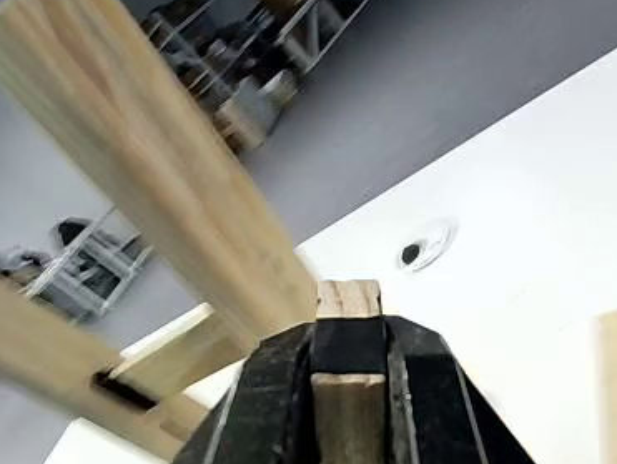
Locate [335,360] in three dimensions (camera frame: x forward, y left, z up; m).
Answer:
(0.078, -0.004, -0.020)

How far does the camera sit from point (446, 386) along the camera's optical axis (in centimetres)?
6.8

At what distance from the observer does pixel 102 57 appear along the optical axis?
0.13 meters

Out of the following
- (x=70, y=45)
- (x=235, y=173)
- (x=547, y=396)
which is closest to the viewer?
(x=70, y=45)

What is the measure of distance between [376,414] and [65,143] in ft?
0.35

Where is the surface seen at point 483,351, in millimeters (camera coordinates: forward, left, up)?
(280, -101, -69)

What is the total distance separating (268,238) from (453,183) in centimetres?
31.3

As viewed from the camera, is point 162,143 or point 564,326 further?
point 564,326

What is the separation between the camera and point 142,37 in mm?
142

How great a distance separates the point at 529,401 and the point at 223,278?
0.17 metres

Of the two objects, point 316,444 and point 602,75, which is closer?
point 316,444

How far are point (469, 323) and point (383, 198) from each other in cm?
24.3

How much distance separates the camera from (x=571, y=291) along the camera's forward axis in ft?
0.87

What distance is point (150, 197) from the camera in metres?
0.14

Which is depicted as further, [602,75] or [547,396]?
[602,75]

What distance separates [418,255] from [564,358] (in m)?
0.18

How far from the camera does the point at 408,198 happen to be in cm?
48.6

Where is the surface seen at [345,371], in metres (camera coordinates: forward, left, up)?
(0.075, -0.006, -0.022)

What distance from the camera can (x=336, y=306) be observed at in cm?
9.3

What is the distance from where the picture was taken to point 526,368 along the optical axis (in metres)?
0.25

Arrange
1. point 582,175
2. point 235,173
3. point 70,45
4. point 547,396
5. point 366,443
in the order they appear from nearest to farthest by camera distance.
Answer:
point 366,443 → point 70,45 → point 235,173 → point 547,396 → point 582,175

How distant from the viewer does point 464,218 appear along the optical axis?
392 mm
